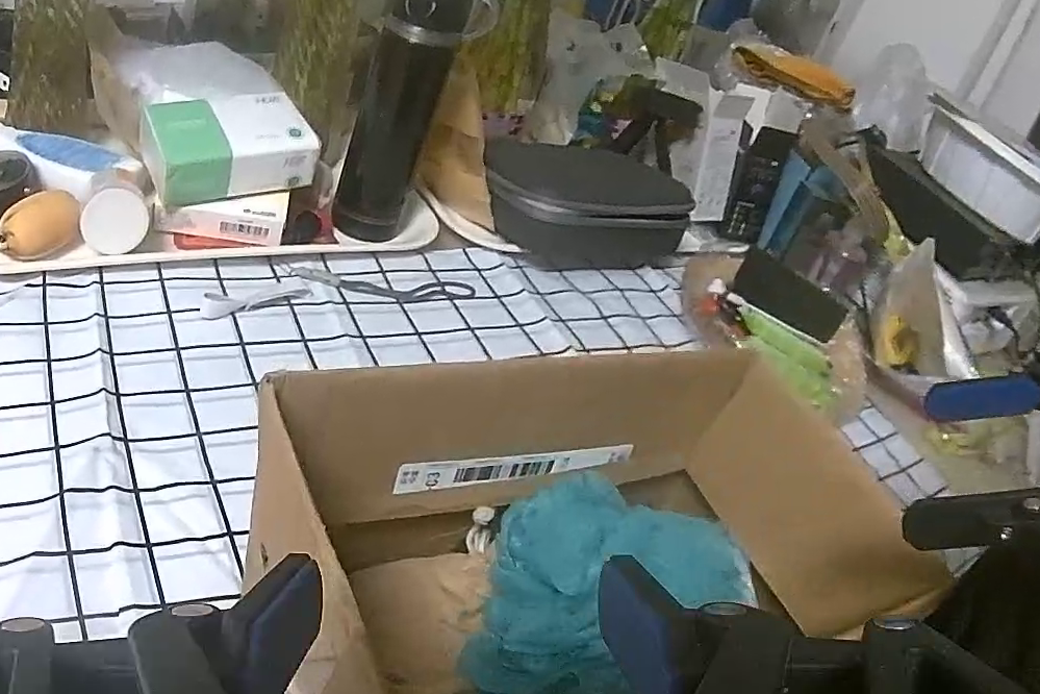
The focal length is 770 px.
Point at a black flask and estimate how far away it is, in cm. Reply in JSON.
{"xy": [430, 3], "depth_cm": 53.3}
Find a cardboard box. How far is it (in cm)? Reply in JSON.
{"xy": [703, 430], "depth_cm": 40.2}
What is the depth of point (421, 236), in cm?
68.3
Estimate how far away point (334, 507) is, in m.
0.321
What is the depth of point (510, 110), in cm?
81.9
